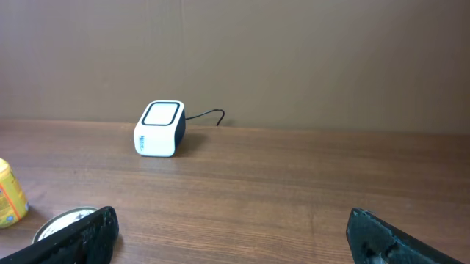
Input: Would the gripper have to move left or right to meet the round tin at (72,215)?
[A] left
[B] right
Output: A
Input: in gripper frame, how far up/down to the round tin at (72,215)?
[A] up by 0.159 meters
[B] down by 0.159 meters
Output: B
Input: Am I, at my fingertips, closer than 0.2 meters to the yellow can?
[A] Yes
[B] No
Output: B
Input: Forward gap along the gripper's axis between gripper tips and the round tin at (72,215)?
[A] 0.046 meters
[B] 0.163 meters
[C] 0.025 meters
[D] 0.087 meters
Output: B
